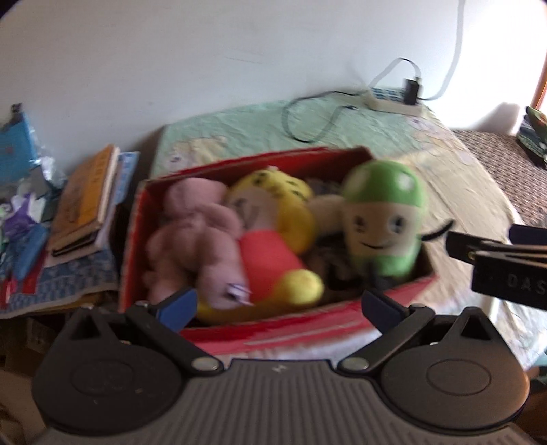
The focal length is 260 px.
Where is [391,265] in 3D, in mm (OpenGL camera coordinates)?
(93, -32, -200)

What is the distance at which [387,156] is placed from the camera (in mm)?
483

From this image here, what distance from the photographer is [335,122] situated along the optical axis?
0.56 metres

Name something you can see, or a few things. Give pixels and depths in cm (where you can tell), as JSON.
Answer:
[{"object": "red cardboard box", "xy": [307, 333]}, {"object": "red shirt", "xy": [270, 232], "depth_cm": 24.0}]

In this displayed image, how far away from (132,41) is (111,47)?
0.184ft

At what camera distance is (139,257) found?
0.24 m

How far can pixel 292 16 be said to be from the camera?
453 mm

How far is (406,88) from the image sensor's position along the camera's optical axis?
527 millimetres

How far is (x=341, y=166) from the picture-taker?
315 mm

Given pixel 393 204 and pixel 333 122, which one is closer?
pixel 393 204

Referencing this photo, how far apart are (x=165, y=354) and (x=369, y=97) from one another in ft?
2.33

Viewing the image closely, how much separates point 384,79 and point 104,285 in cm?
86.9

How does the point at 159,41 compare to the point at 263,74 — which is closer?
the point at 159,41

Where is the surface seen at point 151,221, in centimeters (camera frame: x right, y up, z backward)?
(-15.8, 0.7, -28.1)

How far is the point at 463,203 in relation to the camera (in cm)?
40.3

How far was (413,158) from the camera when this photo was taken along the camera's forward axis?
1.571 feet

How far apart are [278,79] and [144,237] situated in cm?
54.1

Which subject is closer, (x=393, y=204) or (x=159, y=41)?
(x=393, y=204)
